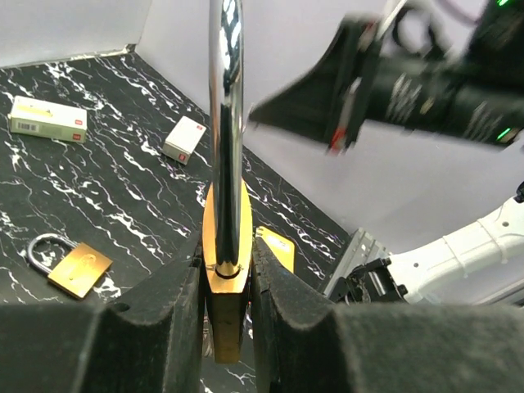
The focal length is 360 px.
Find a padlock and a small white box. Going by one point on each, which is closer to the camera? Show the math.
Padlock: at (77, 273), depth ≈ 44.6 cm
Small white box: at (185, 135), depth ≈ 71.3 cm
Comparison: 44.6 < 71.3
Closer to the camera: padlock
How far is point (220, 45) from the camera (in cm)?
7.9
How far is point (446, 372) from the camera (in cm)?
3.1
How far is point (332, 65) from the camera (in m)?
0.27
